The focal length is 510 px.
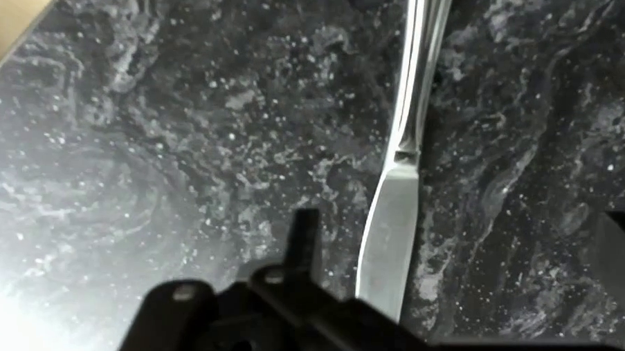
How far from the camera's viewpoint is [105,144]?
0.637 feet

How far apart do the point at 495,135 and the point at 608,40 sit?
0.050 metres

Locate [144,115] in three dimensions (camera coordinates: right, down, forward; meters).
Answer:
(-0.060, -0.022, 0.189)

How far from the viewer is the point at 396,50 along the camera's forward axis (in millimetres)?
174

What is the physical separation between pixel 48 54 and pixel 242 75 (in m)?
0.065

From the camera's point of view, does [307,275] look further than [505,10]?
No

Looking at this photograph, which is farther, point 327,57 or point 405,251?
point 405,251

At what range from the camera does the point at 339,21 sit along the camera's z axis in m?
0.171

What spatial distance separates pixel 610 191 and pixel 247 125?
144 mm

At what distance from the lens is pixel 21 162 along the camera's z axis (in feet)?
0.654

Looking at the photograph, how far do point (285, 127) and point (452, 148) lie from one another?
0.063 m

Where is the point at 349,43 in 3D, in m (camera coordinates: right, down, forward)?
(0.013, -0.045, 0.174)

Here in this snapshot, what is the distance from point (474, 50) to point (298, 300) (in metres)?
0.113

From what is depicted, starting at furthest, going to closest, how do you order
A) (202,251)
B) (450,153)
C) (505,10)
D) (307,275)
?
(202,251) → (450,153) → (505,10) → (307,275)

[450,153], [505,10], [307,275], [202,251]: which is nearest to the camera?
[307,275]

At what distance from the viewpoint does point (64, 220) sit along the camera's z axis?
0.683 feet

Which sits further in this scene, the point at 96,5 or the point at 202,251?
the point at 202,251

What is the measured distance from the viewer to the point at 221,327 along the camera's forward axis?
0.111 meters

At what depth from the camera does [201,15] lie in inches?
6.84

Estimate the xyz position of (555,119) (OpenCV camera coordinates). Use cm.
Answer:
(9.0, -2.1, 18.1)

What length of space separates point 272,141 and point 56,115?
3.00 inches

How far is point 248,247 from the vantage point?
0.209 meters

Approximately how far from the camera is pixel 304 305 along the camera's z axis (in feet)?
0.342
